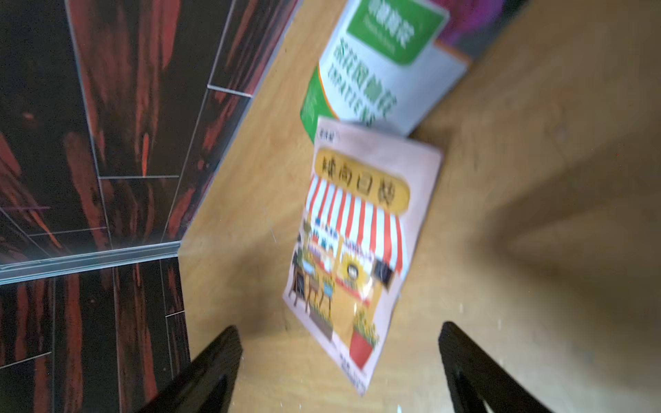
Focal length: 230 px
To grab the orange illustrated seed packet, do I steer left or right? Reply in plain English.
Answer:
Looks like right.
How far past the fingertips, in the pointing direction, is the orange illustrated seed packet? Reply in plain English.
Answer:
Roughly 74 mm ahead of the tips.
